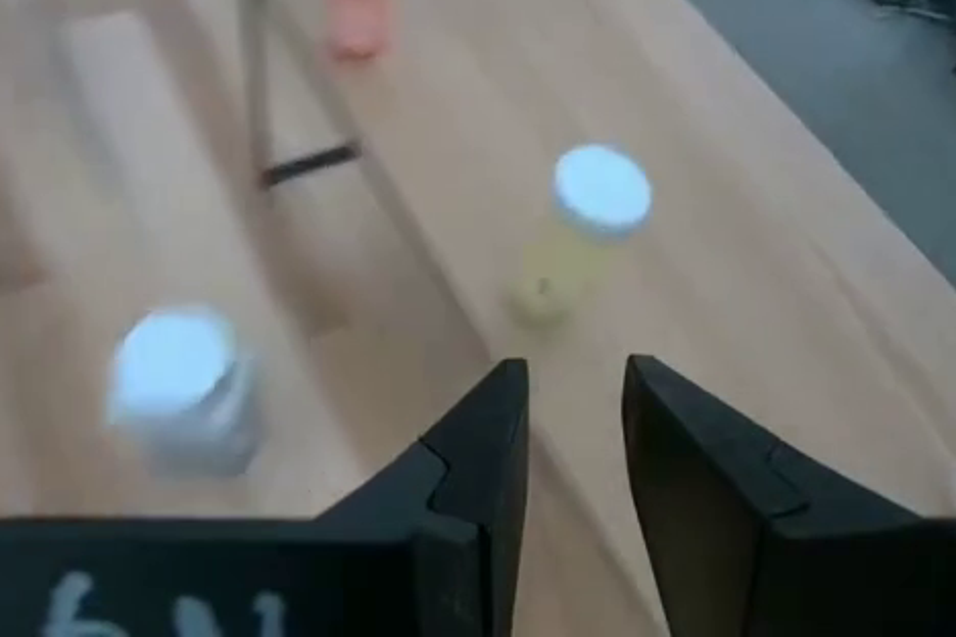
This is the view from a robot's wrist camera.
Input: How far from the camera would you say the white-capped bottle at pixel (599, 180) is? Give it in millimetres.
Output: I'd say 170 millimetres.
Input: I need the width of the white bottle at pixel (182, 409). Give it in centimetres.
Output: 5.0 centimetres, roughly.
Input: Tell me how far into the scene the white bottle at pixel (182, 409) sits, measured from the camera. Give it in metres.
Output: That's 0.233 metres.
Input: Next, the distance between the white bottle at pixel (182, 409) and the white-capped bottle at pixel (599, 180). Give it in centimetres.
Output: About 16.9 centimetres, straight-line.
